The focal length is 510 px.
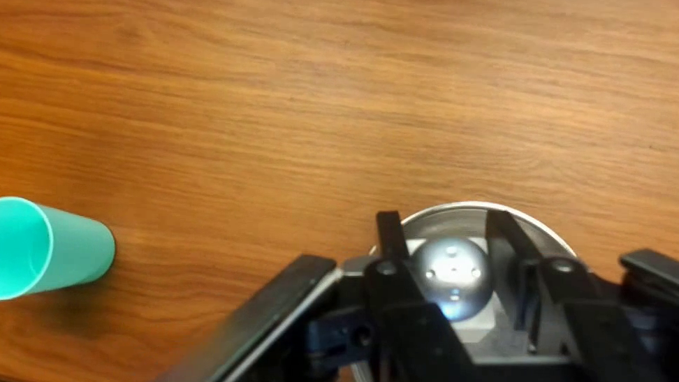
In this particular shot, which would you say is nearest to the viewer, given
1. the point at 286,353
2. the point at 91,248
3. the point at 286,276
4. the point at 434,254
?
the point at 286,353

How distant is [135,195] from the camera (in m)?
0.321

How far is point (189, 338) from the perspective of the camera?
0.303 m

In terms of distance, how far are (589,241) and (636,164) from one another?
0.054 meters

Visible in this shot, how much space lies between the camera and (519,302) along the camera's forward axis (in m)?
0.137

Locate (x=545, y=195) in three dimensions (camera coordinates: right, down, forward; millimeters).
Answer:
(120, 2, 293)

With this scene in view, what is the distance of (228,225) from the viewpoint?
1.022ft

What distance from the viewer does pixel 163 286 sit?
0.310m

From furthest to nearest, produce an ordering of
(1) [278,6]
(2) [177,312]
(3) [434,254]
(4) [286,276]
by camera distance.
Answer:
(1) [278,6] > (2) [177,312] > (3) [434,254] > (4) [286,276]

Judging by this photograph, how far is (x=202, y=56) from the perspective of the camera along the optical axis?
331 millimetres

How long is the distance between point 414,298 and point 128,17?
0.306 metres

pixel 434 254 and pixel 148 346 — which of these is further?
pixel 148 346

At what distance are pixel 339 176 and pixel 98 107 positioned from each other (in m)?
0.162

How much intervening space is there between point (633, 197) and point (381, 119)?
152 millimetres

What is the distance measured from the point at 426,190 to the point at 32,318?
0.814ft

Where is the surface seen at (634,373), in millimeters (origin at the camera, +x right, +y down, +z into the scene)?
(48, 30, 81)

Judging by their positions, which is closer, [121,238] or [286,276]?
[286,276]

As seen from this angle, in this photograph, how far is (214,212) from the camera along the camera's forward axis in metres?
0.314

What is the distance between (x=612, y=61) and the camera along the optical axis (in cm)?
30.0

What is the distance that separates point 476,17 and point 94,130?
0.820ft

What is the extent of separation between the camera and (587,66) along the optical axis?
0.302m

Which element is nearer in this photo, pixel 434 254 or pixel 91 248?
pixel 434 254

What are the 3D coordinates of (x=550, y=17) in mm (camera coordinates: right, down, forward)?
(129, -106, 309)
